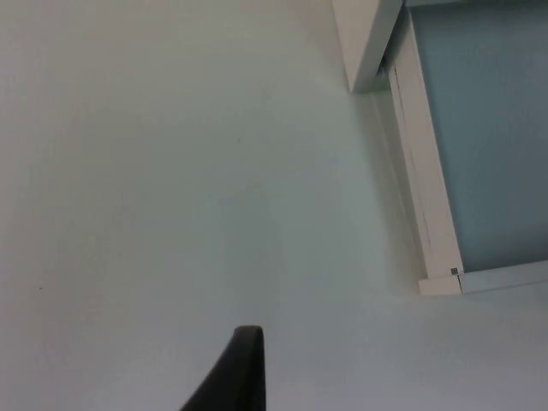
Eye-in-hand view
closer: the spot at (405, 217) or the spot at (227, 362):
The spot at (227, 362)
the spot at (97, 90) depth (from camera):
420 millimetres
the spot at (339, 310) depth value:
369 millimetres
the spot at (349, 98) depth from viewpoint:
422 millimetres
